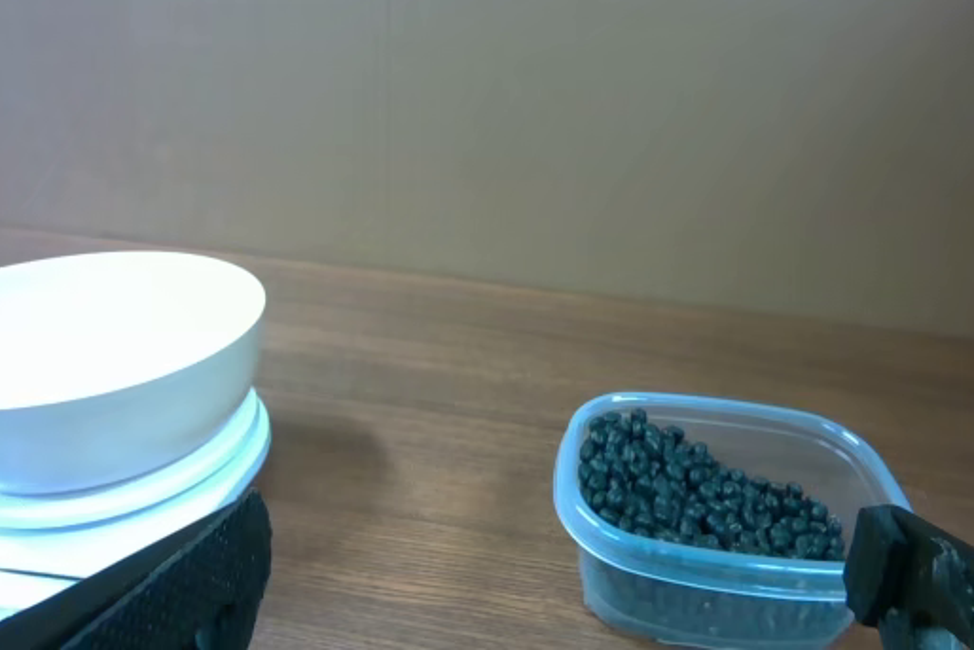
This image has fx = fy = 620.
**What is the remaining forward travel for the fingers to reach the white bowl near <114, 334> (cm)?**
25.6 cm ahead.

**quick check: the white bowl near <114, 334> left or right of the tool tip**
Hmm, left.

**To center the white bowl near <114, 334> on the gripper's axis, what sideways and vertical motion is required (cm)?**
Go 27.8 cm left and 9.7 cm down.

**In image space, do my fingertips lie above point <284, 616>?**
Yes.

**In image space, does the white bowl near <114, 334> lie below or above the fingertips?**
The white bowl near <114, 334> appears above the fingertips in the camera image.

